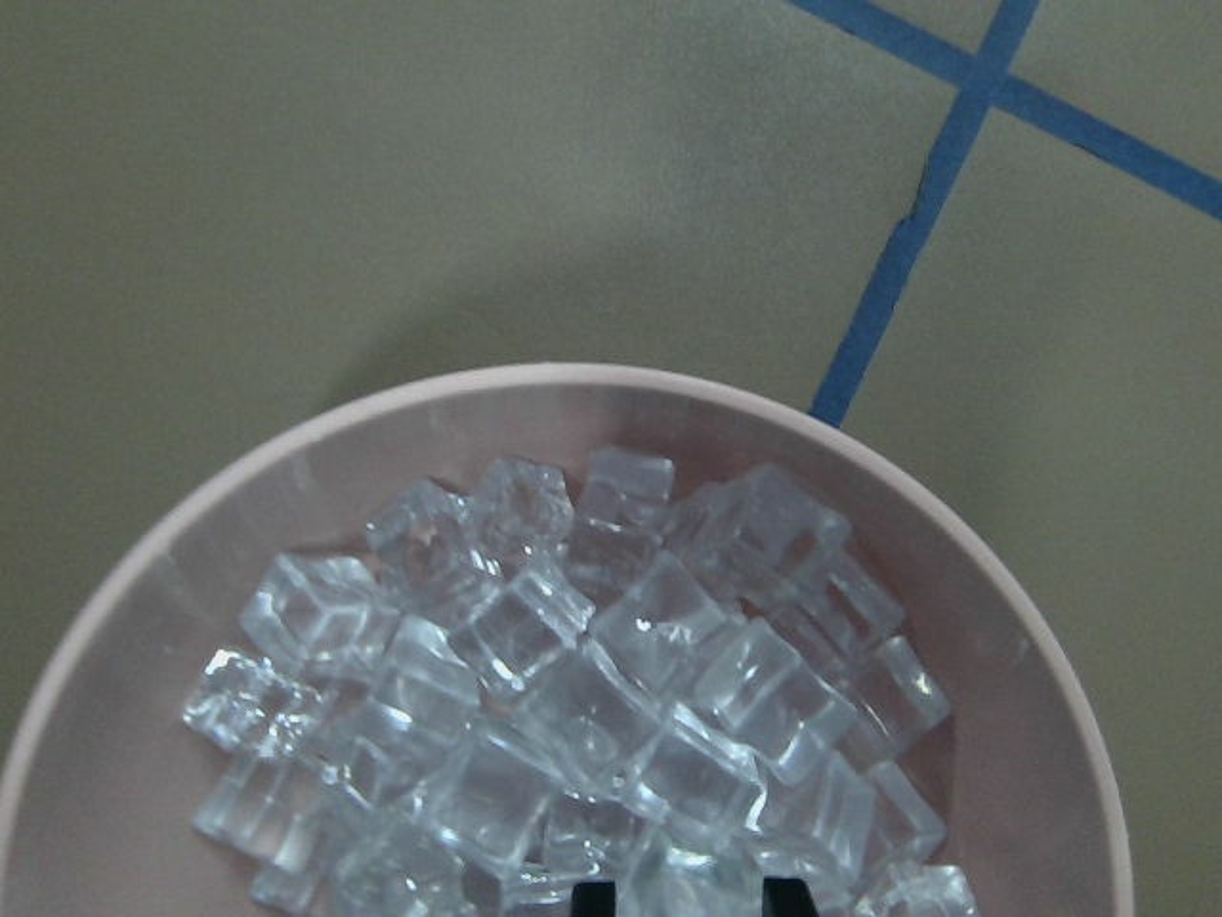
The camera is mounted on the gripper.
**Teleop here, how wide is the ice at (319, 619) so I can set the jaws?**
3.0 cm

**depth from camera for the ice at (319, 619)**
19.5 cm

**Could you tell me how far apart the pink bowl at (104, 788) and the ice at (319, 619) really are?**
5.1 cm

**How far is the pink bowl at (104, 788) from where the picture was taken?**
17.1 cm

